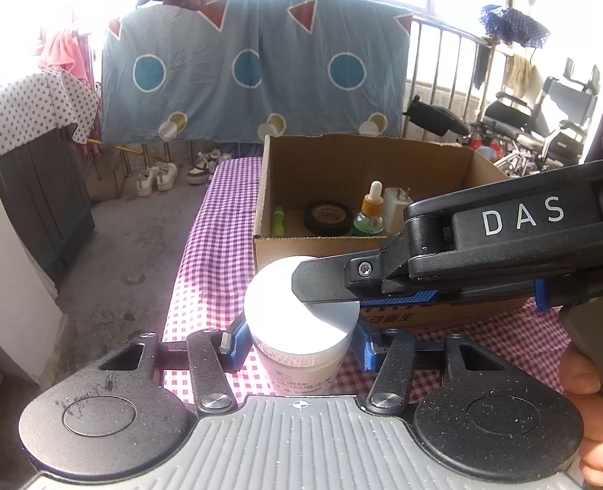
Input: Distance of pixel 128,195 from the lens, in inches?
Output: It's about 53 inches away.
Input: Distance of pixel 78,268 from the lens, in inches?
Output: It's about 35 inches away.
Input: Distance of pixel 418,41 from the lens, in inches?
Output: It's about 48 inches away.
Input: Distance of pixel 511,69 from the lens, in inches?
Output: It's about 49 inches away.
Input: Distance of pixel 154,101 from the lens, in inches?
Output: It's about 50 inches away.
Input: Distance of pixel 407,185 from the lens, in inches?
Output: It's about 15 inches away.
